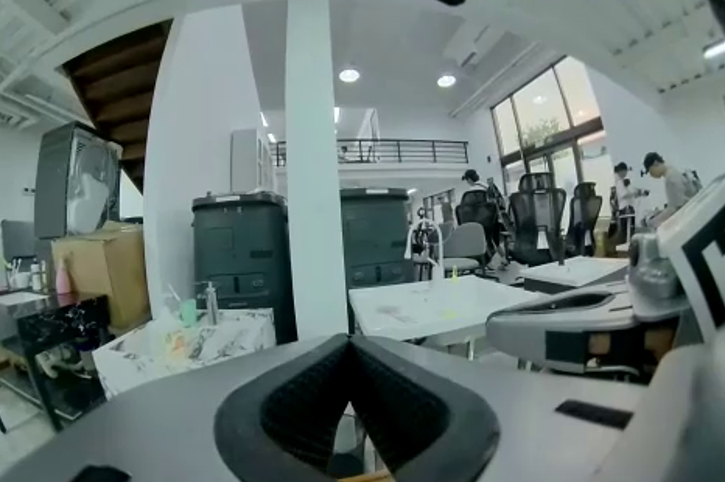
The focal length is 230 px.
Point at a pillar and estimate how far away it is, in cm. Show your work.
Pixel: (315, 171)
Opposite edges: (286, 149), (336, 146)
Apparent span = sqrt((336 - 286)**2 + (149 - 146)**2) = 50 px
Real span ~ 20.4 cm
Distance from the camera = focal length * real span / apparent span = 230 * 20.4 / 50 = 93.8 cm
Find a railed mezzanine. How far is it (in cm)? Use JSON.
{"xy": [372, 153], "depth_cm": 658.8}
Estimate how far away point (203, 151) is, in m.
1.568
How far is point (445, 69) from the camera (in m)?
4.950
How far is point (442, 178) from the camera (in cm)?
657.3
